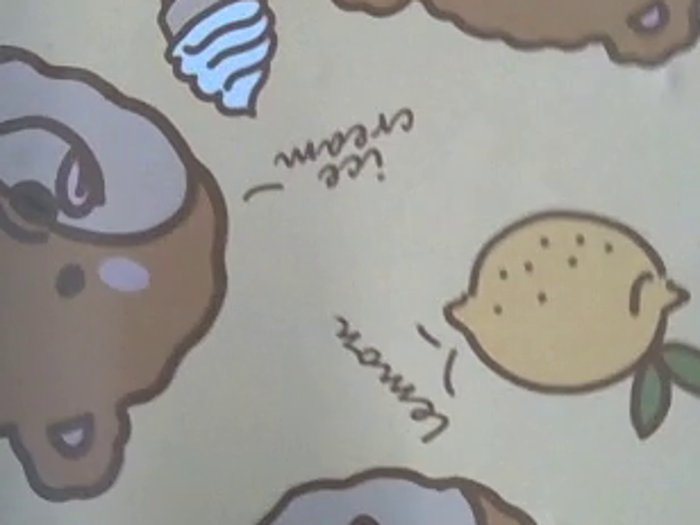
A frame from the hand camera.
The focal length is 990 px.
Quick one: depth of pixel (685, 269)? Answer: about 155 millimeters
I'd like the distance from the camera to pixel (453, 285). Answer: about 162 millimeters
Looking at this photo, what's the depth of pixel (464, 85)? Answer: about 165 millimeters
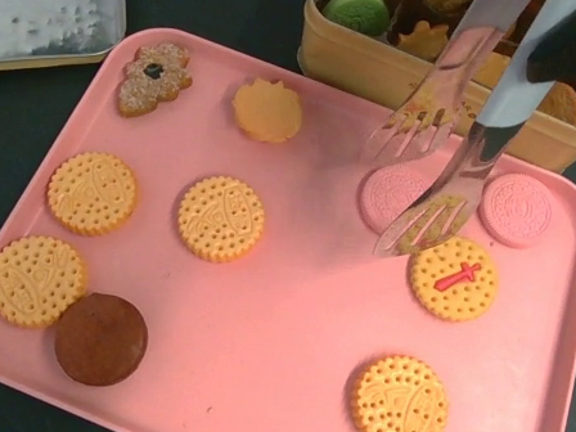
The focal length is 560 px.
Quick one: depth of pixel (226, 13)? Answer: about 363 millimeters
I'd like the distance from the camera to pixel (553, 430). Answer: about 279 millimeters
Looking at this photo, what's the depth of pixel (247, 394)? Answer: about 280 millimeters
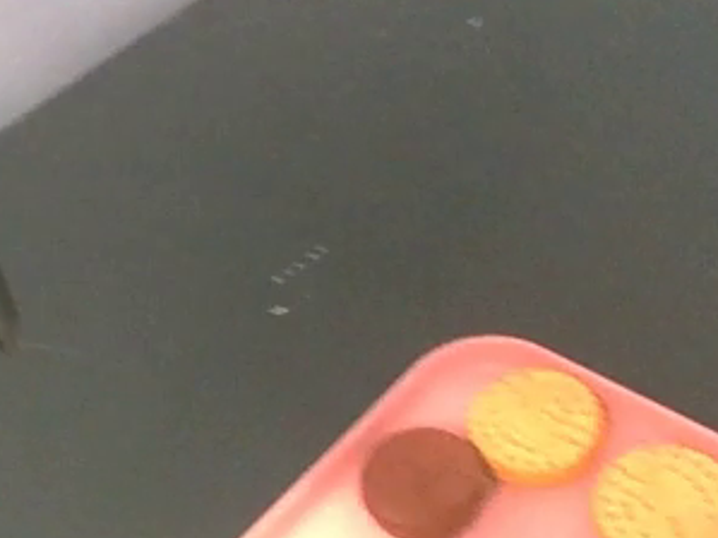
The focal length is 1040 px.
Quick one: depth of pixel (539, 536)? Answer: about 381 millimeters
I'd like the distance from the camera to pixel (385, 152). Answer: about 552 millimeters
Looking at this photo, what's the depth of pixel (282, 106)? Answer: about 603 millimeters
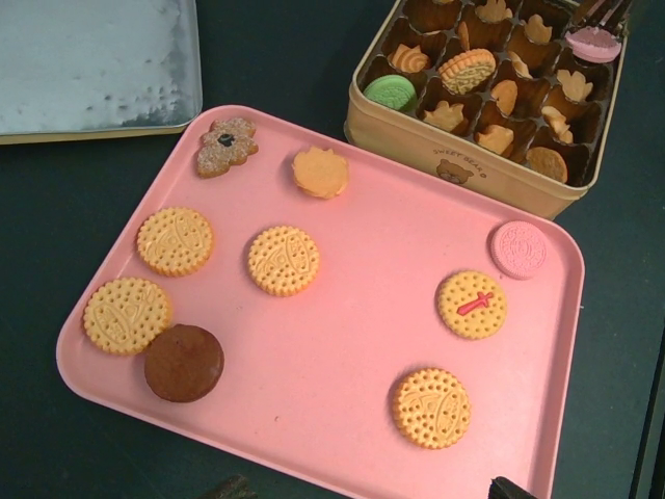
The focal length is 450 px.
Quick one: depth of pixel (272, 285)? Answer: about 293 millimeters
I'd like the distance from the camera to pixel (425, 112). Answer: about 323 millimeters
Looking at this photo, what's the depth of pixel (365, 363)? Answer: about 288 millimeters
